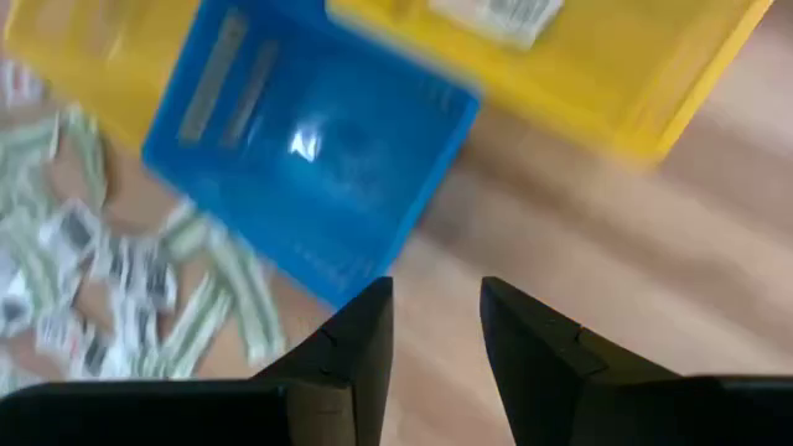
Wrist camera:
Prompt: How far does the blue bin at (x=310, y=129) sit to either side of the jaws?
[1] left by 67 millimetres
[2] right by 67 millimetres
Response: 1

Prompt: How far does the yellow plastic bin at (x=612, y=78) sit to either side of the jaws?
[1] left by 87 millimetres
[2] right by 87 millimetres
Response: 2

Prompt: From the hand camera, give the blue bin at (x=310, y=129)'s vertical offset from the gripper centerline.
[1] up by 24 millimetres
[2] down by 24 millimetres
Response: 1

